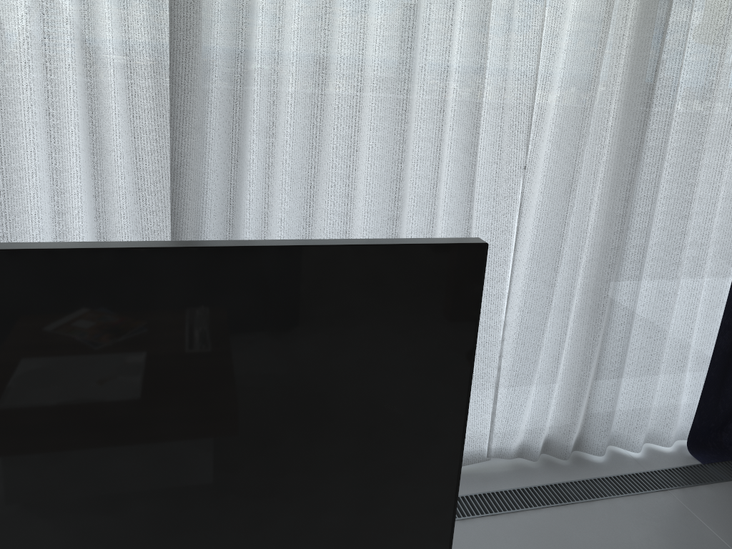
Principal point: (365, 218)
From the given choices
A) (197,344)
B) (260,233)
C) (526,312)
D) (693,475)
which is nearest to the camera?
(197,344)

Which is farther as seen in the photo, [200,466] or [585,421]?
[585,421]

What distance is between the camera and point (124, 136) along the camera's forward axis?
1755 millimetres

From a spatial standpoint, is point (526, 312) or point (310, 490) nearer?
point (310, 490)

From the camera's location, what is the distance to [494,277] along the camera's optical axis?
214cm

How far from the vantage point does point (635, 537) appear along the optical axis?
6.72 feet

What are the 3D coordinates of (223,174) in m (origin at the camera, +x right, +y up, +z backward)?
(-0.40, 0.12, -1.79)

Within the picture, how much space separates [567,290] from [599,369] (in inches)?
15.6

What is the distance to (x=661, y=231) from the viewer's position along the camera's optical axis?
231 cm

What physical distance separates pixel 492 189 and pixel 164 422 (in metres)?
1.65

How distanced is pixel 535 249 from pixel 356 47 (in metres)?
0.93

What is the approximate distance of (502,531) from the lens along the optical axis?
6.67 ft

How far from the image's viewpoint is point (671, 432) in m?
2.53

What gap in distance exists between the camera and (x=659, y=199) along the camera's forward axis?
2.29 meters

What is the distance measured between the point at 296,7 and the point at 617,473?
2.02 meters

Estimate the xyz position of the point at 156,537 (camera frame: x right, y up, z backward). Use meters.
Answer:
(-0.19, -0.28, -0.56)

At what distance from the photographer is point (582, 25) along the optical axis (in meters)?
2.00

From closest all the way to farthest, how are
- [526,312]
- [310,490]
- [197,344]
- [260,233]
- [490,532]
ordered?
[197,344] → [310,490] → [260,233] → [490,532] → [526,312]

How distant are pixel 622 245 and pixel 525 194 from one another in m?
0.47

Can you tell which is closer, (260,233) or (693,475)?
(260,233)

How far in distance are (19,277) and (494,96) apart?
170cm

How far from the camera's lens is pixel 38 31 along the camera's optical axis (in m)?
1.62

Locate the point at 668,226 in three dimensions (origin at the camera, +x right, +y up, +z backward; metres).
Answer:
(1.10, -0.03, -2.29)
